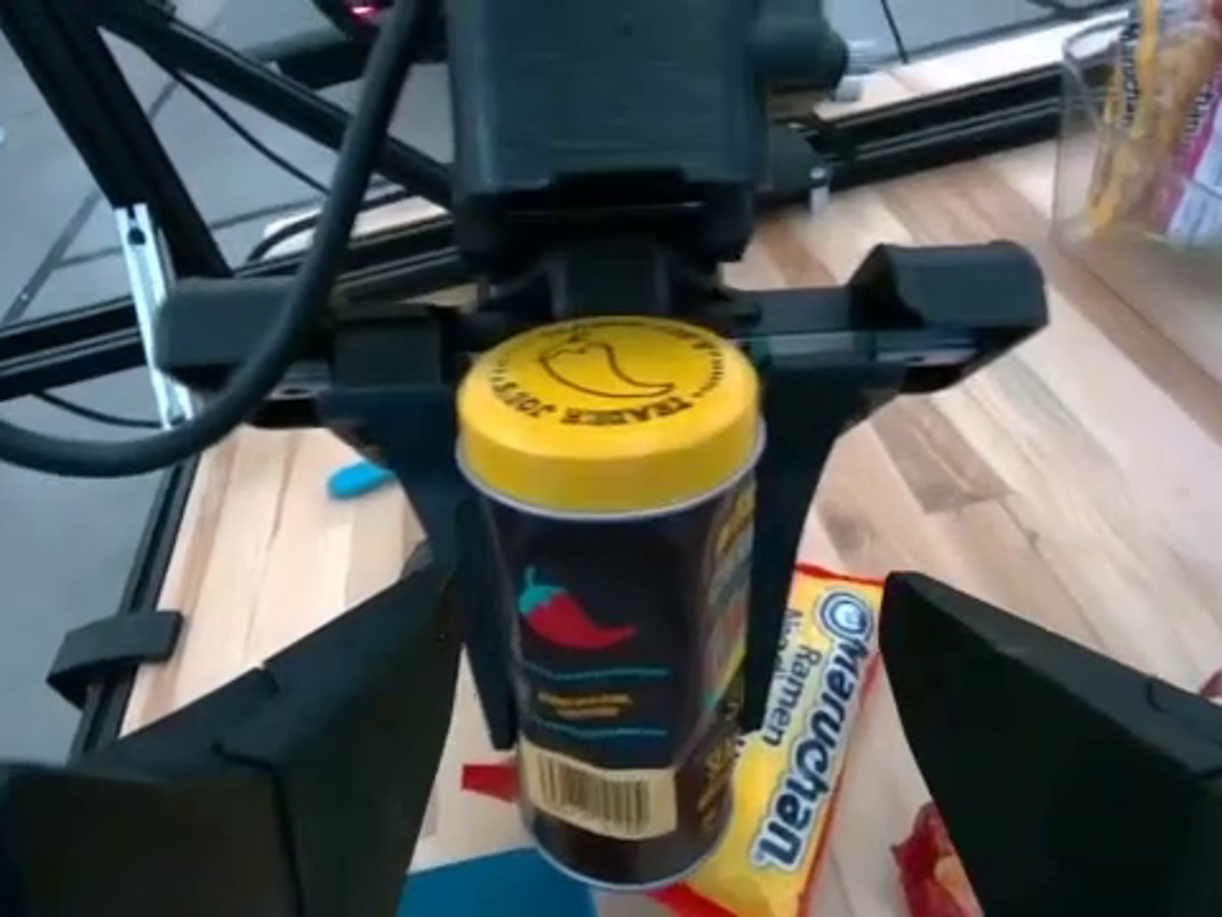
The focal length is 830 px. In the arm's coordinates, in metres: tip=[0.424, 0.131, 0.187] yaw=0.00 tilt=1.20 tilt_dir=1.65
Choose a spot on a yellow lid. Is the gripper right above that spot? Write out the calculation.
Yellow lid: at (607, 403)
Going straight down, the gripper lands: below the image
Gap right in the image ≈ -0.007 m
Gap up in the image ≈ 0.029 m
Image right, in the arm's axes = (cos(yaw), sin(yaw)) = (cos(0.00), sin(0.00)) = (1.000, 0.000)
Image up, in the arm's axes = (-sin(yaw), cos(yaw)) = (0.000, 1.000)
Move = gap right × image right + gap up × image up = -0.007 × (1.000, 0.000) + 0.029 × (0.000, 1.000) = (-0.007, 0.029) m
Target = tip + move = (0.424, 0.131) + (-0.007, 0.029) = (0.417, 0.160) m
Length of the move = √((-0.007)² + 0.029²) = 0.030 m
Lined up (within 0.02 m)? 0.030 ≥ 0.02, so no
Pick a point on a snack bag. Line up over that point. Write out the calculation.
Snack bag: at (754, 880)
Going straight down, the gripper lands: below the image
Gap right in the image ≈ 0.001 m
Gap up in the image ≈ 0.028 m
Image right, in the arm's axes = (cos(yaw), sin(yaw)) = (cos(0.00), sin(0.00)) = (1.000, 0.000)
Image up, in the arm's axes = (-sin(yaw), cos(yaw)) = (0.000, 1.000)
Move = gap right × image right + gap up × image up = 0.001 × (1.000, 0.000) + 0.028 × (0.000, 1.000) = (0.001, 0.028) m
Target = tip + move = (0.424, 0.131) + (0.001, 0.028) = (0.425, 0.159) m
Length of the move = √(0.001² + 0.028²) = 0.028 m
Already lined up (within 0.02 m)? 0.028 ≥ 0.02, so no
